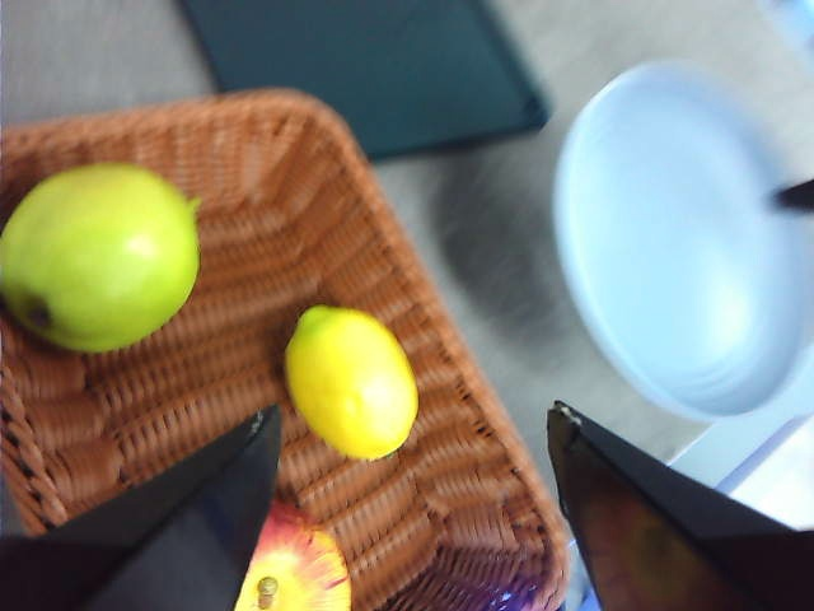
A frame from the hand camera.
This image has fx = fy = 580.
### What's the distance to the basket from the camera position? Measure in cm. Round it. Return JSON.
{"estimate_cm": 30}

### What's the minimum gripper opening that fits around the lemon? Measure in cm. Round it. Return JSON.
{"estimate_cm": 6}

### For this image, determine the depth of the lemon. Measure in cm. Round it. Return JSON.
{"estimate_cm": 26}

